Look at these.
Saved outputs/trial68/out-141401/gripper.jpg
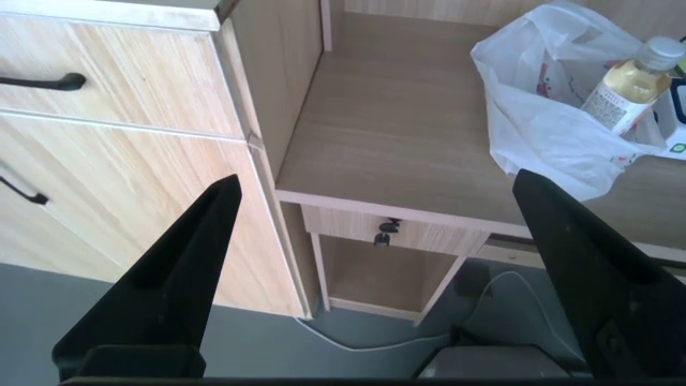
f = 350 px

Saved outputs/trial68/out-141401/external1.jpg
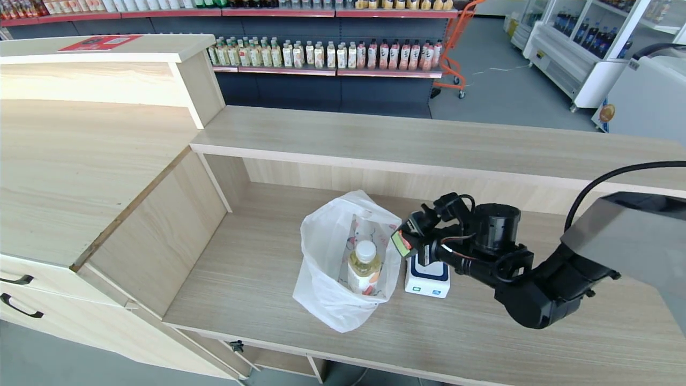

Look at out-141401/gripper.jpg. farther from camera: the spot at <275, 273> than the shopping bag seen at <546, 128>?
Yes
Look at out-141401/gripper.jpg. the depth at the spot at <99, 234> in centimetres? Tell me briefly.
About 70.3 centimeters.
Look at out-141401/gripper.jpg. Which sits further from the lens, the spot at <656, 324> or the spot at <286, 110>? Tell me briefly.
The spot at <286, 110>, by depth.
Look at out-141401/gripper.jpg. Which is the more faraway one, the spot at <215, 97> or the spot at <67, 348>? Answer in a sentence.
I think the spot at <215, 97>.
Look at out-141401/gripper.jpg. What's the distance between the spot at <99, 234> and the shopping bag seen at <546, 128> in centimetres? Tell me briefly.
Estimated: 78.9 centimeters.
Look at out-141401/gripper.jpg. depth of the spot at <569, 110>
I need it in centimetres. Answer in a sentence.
I'd estimate 43.0 centimeters.
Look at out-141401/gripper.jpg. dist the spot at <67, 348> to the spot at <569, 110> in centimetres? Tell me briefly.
About 50.6 centimeters apart.
